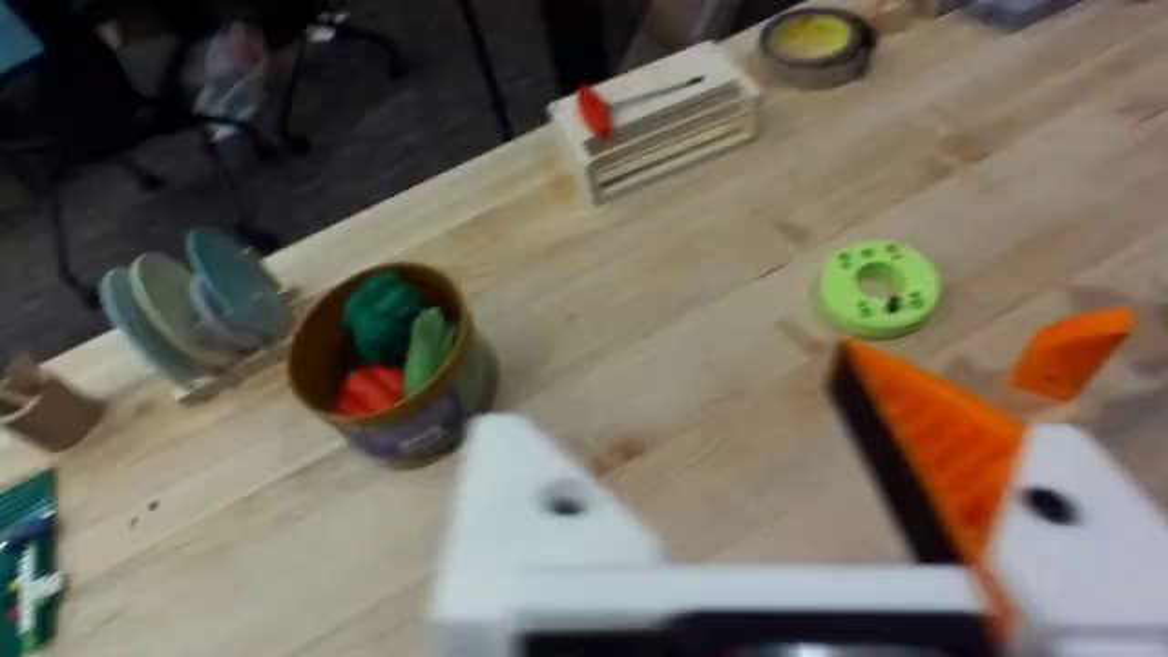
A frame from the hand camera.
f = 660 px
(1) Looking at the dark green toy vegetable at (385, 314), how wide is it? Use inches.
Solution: Roughly 2.2 in.
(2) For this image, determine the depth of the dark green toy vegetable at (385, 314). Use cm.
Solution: Depth: 49.5 cm.
